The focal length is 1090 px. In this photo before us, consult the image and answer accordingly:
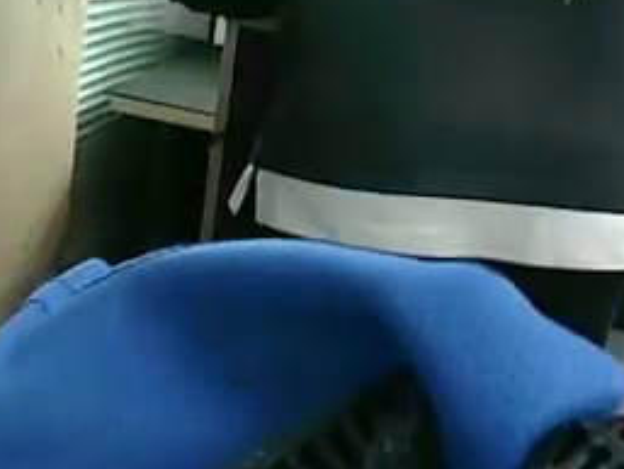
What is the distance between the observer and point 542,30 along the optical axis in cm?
87.5

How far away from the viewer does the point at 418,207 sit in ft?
2.992

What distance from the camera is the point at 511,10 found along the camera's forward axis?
2.859ft

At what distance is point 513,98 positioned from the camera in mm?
885

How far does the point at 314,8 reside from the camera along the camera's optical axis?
924 mm

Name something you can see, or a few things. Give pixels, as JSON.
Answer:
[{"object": "blue shirt", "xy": [86, 460]}]

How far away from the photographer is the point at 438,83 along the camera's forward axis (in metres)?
0.886

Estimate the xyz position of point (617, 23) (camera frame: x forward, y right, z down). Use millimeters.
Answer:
(878, 250, -176)

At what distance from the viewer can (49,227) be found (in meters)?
1.971

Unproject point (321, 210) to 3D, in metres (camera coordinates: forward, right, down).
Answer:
(0.937, 0.008, -0.020)

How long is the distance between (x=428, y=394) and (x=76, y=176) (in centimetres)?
194.4

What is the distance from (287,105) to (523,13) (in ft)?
0.717

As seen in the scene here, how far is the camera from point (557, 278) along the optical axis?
0.932m

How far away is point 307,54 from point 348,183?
113 mm
